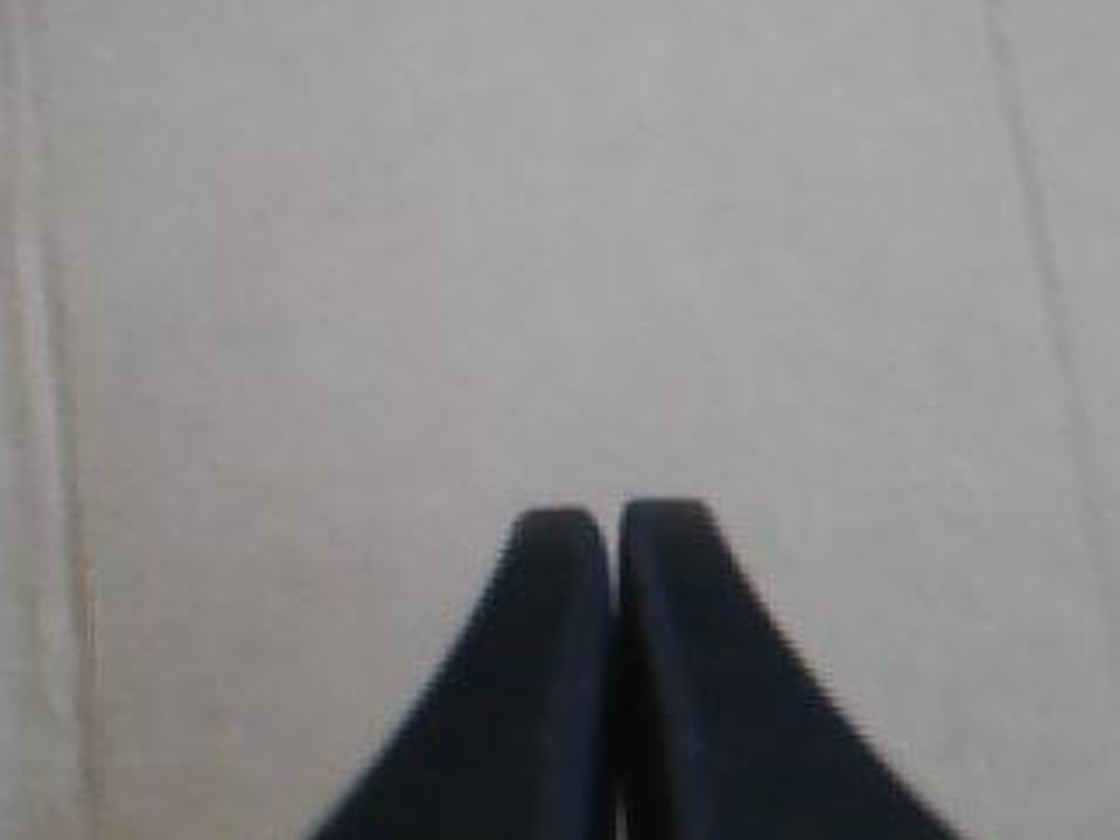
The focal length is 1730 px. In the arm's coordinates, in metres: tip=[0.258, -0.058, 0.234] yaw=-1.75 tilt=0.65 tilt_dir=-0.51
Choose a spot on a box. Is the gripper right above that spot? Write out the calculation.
Box: at (544, 57)
Going straight down, the gripper lands at: (366, 629)
Offset right in the image ≈ 0.029 m
Offset up in the image ≈ 0.096 m
Image right, in the arm's axes = (cos(yaw), sin(yaw)) = (cos(-1.75), sin(-1.75)) = (-0.178, -0.984)
Image up, in the arm's axes = (-sin(yaw), cos(yaw)) = (0.984, -0.178)
Move = offset right × image right + offset up × image up = 0.029 × (-0.178, -0.984) + 0.096 × (0.984, -0.178) = (0.089, -0.046) m
New position = tip + move = (0.258, -0.058) + (0.089, -0.046) = (0.347, -0.104) m
Distance to move = √(0.089² + (-0.046)²) = 0.100 m
Lined up (within 0.02 m)? 0.100 ≥ 0.02, so no
